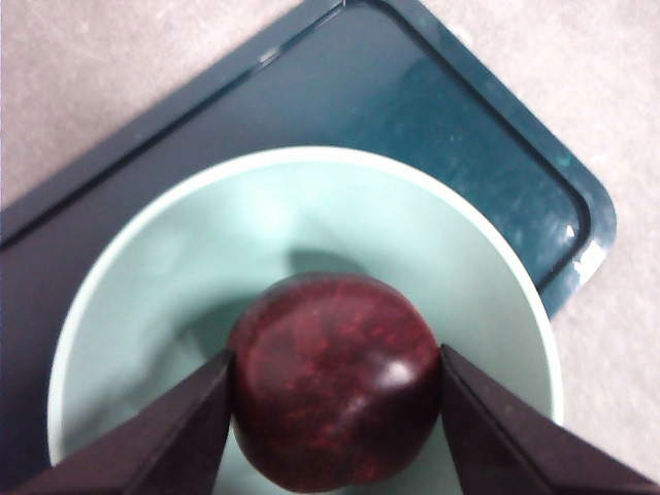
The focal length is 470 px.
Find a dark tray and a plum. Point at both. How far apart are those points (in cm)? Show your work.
Dark tray: pixel (433, 92), depth ≈ 20.4 cm
Plum: pixel (335, 397), depth ≈ 10.2 cm
Offset across the image ≈ 10.9 cm
Depth offset = 20.4 − 10.2 = 10.2 cm
Distance = √(offset across the image² + depth offset²) = √(10.9² + 10.2²) = 14.9 cm
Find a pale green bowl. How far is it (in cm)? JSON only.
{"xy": [309, 217], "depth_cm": 14.9}
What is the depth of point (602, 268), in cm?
19.9
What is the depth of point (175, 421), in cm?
8.7
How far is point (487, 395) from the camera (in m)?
0.093
